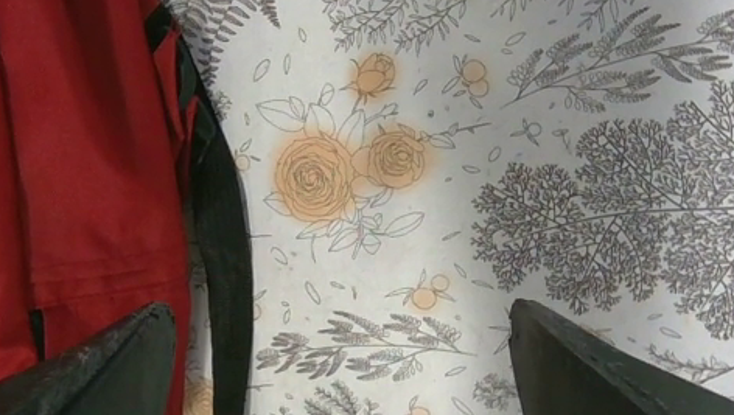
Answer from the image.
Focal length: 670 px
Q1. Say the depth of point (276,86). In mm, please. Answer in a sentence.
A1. Point (276,86) has a depth from the camera of 323 mm.

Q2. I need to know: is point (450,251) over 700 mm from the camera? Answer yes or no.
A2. no

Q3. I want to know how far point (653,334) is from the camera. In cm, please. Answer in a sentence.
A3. The distance from the camera to point (653,334) is 29.8 cm.

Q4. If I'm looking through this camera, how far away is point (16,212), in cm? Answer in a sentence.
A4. The z-distance from the camera to point (16,212) is 27.7 cm.

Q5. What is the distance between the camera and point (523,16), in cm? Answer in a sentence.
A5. From the viewpoint of this photo, point (523,16) is 29.1 cm away.

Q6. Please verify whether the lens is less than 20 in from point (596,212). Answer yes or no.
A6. yes

